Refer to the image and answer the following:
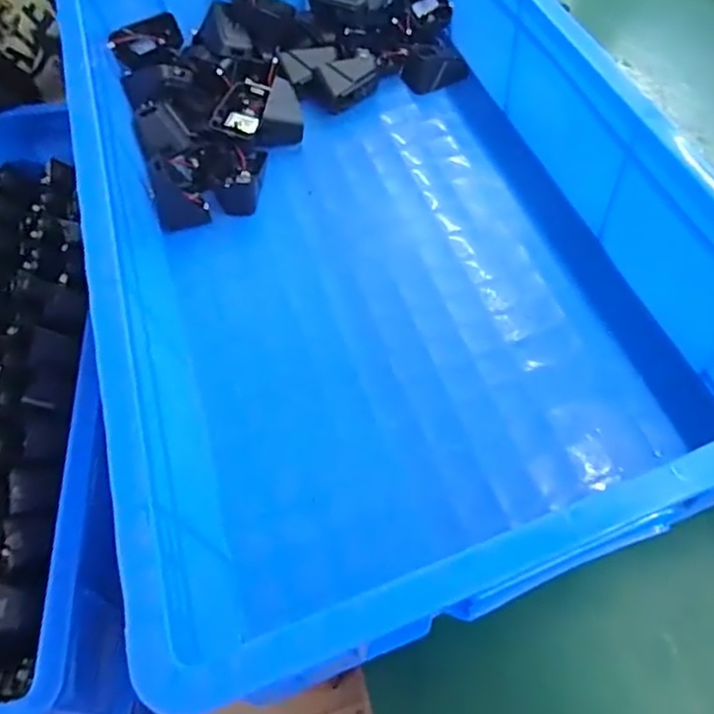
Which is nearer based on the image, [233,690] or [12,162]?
[233,690]

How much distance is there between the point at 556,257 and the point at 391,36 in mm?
325

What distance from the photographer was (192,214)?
57.6 cm

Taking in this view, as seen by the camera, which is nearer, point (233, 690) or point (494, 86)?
point (233, 690)

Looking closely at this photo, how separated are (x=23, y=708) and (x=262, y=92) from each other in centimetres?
52.7

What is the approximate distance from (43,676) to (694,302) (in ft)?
1.624

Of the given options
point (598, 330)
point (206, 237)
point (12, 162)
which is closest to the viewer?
point (598, 330)

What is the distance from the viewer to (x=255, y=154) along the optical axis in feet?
1.988

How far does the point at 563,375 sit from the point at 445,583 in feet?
0.782

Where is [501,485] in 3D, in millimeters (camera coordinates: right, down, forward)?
(98, 85, 431)

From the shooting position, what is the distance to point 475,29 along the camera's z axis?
607mm

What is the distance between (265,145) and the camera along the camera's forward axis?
60.8 centimetres

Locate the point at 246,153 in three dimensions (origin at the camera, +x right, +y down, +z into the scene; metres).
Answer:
(-0.106, -0.198, 0.602)

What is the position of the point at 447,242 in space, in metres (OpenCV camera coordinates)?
(0.082, -0.104, 0.552)

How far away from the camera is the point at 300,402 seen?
488 mm

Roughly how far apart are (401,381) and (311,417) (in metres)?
0.074

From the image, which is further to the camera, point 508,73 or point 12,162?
point 12,162

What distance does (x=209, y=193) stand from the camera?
0.591 m

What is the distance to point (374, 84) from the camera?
2.151 feet

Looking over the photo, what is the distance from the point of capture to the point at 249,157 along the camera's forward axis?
60.3 centimetres

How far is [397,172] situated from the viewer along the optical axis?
59.5 centimetres

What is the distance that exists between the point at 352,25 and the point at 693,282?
17.39 inches

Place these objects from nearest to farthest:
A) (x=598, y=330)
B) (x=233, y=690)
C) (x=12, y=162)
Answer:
(x=233, y=690), (x=598, y=330), (x=12, y=162)
